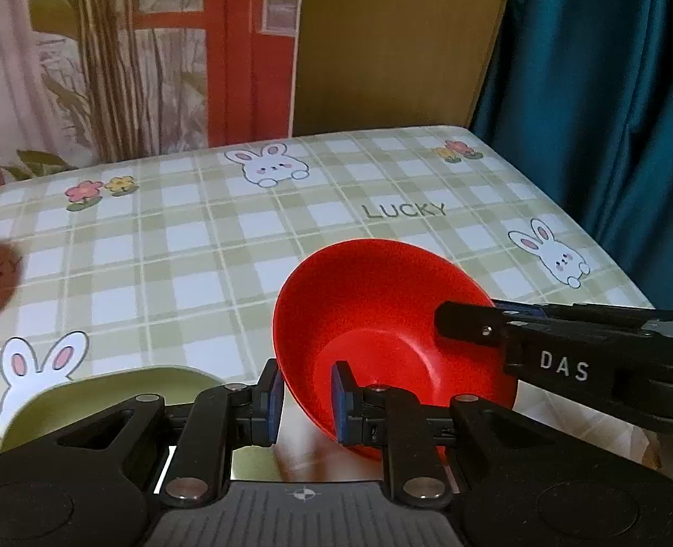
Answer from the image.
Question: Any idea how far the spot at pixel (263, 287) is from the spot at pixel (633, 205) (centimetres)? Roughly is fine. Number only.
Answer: 48

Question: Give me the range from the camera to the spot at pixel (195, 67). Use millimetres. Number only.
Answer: 397

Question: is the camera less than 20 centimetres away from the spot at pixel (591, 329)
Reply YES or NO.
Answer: YES.

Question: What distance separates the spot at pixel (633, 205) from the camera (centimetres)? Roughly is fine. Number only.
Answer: 43

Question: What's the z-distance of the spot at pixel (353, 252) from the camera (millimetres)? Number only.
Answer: 202

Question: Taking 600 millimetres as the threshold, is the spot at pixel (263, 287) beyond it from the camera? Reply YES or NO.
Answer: NO.

